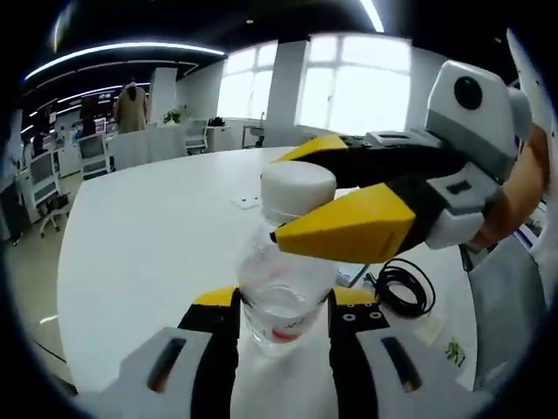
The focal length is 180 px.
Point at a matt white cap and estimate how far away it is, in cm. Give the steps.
Pixel: (295, 187)
Opposite edges: (261, 193), (334, 193)
Size in the image = 334 - 261 = 73 px
True size: about 3.0 cm
Depth = focal length * true size / size in the image = 180 * 3.0 / 73 = 7.4 cm
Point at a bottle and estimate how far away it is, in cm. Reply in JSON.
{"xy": [285, 287], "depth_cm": 8.3}
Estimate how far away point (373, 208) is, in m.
0.06
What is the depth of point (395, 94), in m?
1.81
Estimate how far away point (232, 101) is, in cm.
359.3
